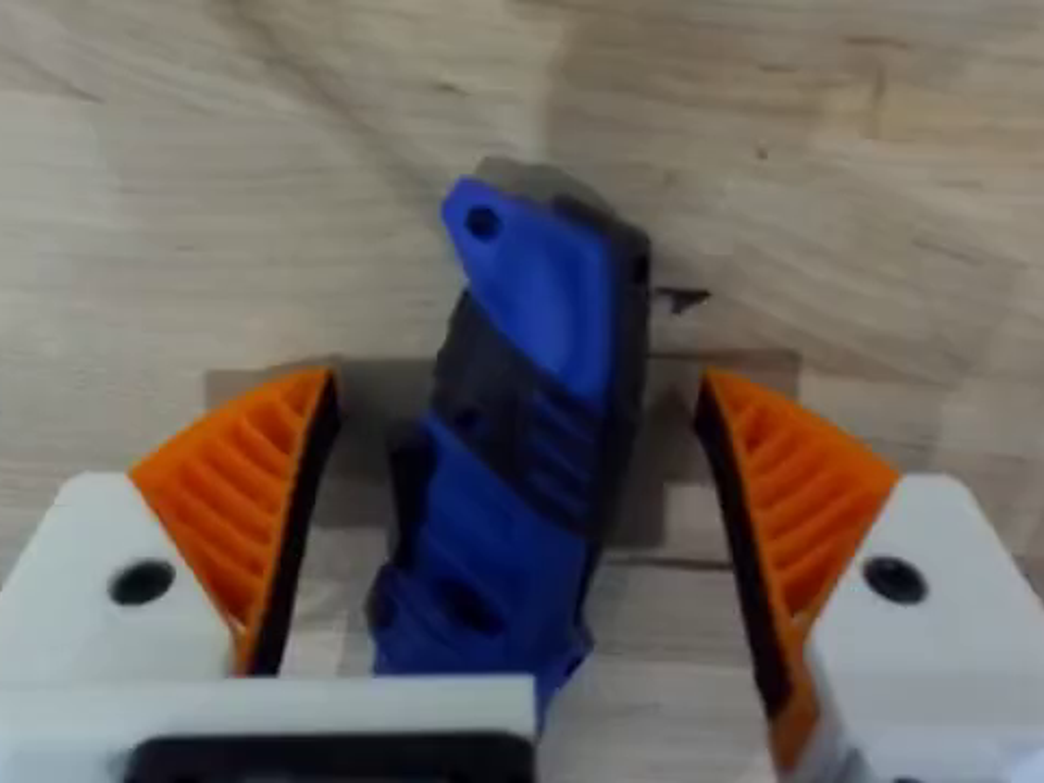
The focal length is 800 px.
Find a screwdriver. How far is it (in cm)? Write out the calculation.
Location: (523, 436)
Edge pixels: (416, 421), (628, 460)
Apparent size = √((628 − 416)² + (460 − 421)²) = 216 px
True size ≈ 4.7 cm
Depth = focal length × true size / apparent size = 800 × 4.7 / 216 = 17.4 cm
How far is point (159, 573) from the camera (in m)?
0.15
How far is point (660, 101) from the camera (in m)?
0.18
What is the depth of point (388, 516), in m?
0.21
